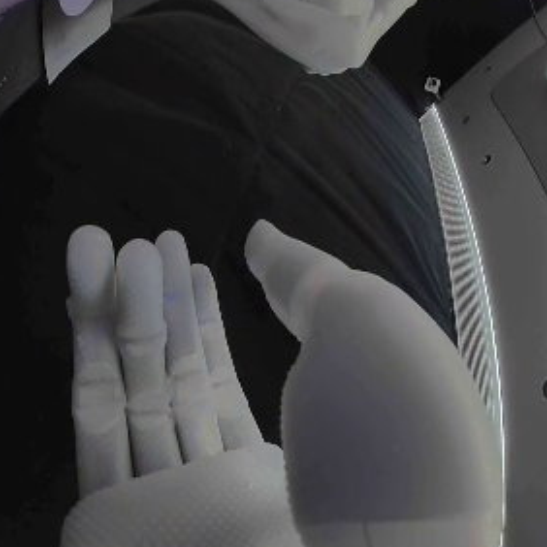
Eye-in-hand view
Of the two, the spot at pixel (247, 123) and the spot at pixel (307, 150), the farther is the spot at pixel (307, 150).
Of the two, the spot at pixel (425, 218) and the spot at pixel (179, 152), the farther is the spot at pixel (425, 218).
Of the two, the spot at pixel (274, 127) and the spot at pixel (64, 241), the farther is the spot at pixel (274, 127).
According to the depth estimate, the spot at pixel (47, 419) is 32.7 cm from the camera.
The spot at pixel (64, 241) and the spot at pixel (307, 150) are 80.8 cm apart.
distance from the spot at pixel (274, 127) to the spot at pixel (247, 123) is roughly 11.5 cm
